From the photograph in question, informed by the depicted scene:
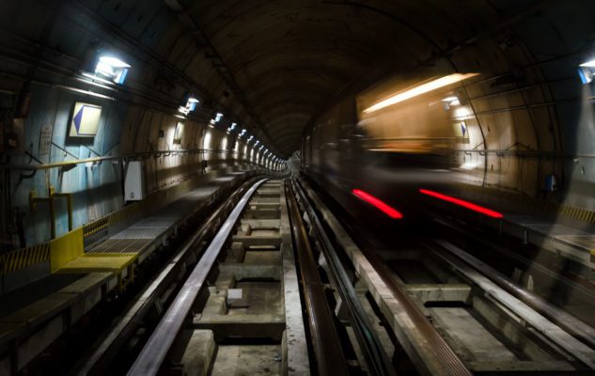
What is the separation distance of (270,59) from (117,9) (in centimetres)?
908

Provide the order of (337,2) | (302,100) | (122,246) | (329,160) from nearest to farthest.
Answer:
(122,246), (337,2), (329,160), (302,100)

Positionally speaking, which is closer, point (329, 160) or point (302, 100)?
point (329, 160)

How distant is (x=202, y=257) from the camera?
26.8 feet

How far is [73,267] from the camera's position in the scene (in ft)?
20.7

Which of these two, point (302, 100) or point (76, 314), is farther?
point (302, 100)

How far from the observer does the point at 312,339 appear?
16.0 feet

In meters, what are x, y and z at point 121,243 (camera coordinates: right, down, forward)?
(-2.91, 0.93, 7.54)

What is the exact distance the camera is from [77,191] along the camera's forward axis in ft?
23.8

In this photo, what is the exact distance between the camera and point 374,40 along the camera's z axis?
1265 cm

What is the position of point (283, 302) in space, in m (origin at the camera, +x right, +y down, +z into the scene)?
(-0.19, 1.53, 6.10)

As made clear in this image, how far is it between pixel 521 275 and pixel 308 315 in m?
4.45

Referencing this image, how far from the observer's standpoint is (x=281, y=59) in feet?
51.8

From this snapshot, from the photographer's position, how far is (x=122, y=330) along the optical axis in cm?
506

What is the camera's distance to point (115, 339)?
4793mm

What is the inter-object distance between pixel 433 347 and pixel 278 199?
14381mm

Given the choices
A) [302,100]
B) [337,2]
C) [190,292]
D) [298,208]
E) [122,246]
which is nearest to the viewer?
[190,292]

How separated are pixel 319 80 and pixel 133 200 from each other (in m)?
11.5

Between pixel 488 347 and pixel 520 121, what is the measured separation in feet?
25.5

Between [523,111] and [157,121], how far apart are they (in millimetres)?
8933

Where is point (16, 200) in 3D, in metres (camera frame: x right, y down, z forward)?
(-3.47, 0.16, 5.62)

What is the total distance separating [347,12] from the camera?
11227mm

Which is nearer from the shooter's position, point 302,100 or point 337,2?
point 337,2
